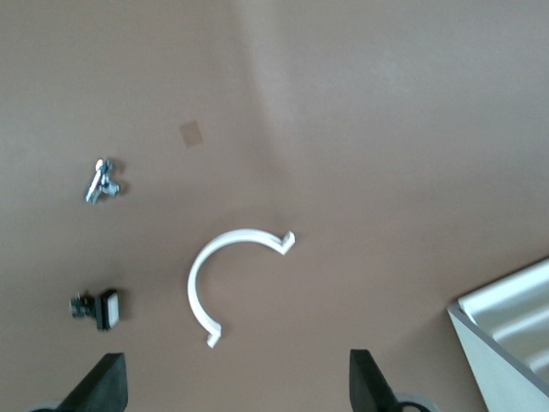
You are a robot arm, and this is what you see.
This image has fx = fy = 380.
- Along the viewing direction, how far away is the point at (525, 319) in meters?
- 0.494 m.
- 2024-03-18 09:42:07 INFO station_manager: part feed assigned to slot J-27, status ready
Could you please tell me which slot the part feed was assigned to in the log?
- Slot J-27
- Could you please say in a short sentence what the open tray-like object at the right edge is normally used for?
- It is normally used for holding or storing things.
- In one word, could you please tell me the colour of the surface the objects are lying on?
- Brown
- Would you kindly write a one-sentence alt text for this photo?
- A white curved piece and two small fittings lie on a plain brown surface, with a pale tray-like object at the right.
